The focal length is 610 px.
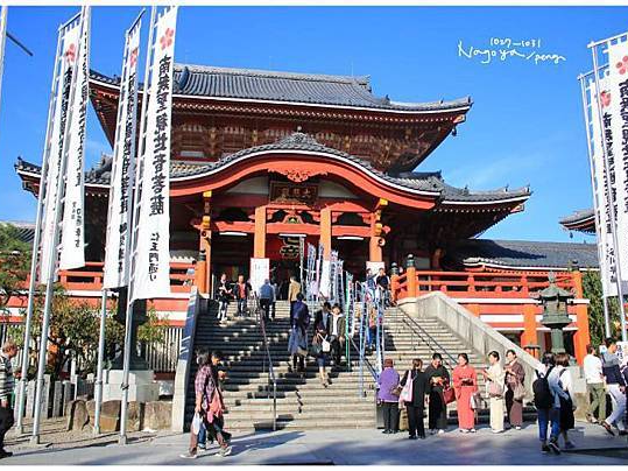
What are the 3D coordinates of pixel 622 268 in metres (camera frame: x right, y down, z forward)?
(5.52, 0.59, 10.89)

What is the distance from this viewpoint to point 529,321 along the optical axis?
61.7 ft

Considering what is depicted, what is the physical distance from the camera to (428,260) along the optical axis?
23.6 metres

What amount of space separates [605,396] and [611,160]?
4.39 metres

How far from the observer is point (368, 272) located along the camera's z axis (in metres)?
20.2

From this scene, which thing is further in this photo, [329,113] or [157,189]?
[329,113]

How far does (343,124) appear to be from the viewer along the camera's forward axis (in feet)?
78.3

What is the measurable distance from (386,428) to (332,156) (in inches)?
465

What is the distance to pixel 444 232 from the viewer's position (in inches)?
923

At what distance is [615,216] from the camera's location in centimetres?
1132

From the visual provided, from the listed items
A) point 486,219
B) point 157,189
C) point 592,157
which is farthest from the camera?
point 486,219

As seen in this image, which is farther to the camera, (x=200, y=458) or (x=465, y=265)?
(x=465, y=265)

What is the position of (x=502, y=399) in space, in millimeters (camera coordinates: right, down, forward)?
(3206, 2780, 10365)

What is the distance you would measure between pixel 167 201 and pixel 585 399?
8.69 metres

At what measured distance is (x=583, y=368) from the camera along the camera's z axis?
1253cm

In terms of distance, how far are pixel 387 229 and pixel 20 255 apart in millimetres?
11708

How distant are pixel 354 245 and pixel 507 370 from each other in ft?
43.2

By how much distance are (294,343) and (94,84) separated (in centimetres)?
1394

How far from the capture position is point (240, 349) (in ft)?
46.1

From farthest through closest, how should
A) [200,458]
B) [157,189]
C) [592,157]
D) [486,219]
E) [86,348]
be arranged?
1. [486,219]
2. [86,348]
3. [592,157]
4. [157,189]
5. [200,458]

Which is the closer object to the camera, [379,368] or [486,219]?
[379,368]

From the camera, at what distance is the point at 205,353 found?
834 cm

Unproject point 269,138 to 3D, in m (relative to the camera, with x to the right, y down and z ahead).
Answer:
(-1.73, -3.81, 23.99)
